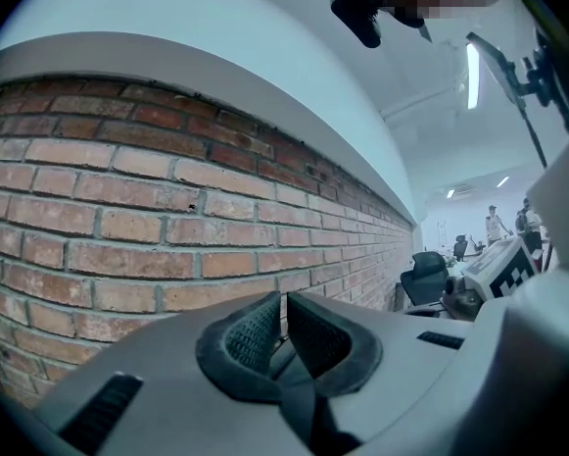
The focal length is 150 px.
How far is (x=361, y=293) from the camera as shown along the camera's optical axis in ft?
2.070

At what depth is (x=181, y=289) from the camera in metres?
0.217

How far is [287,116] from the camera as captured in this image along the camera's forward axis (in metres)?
0.307

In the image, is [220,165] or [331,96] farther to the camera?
[331,96]

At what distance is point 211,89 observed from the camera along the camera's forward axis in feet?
0.703

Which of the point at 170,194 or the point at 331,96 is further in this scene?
the point at 331,96

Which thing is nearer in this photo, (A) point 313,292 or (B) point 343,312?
(B) point 343,312

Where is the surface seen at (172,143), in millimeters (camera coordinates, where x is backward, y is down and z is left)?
(-223, -163, 220)

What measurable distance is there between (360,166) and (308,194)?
27.8cm

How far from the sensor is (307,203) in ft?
1.469

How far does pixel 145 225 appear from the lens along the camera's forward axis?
191 millimetres

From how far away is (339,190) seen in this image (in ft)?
1.939

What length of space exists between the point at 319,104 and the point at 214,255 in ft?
1.506

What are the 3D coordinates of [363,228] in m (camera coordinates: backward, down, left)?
(-0.713, 0.003, -0.408)

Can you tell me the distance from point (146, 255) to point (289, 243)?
30.6 cm

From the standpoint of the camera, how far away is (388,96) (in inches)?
53.62

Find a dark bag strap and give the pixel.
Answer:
(307, 413)

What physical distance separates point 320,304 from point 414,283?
1.114 m
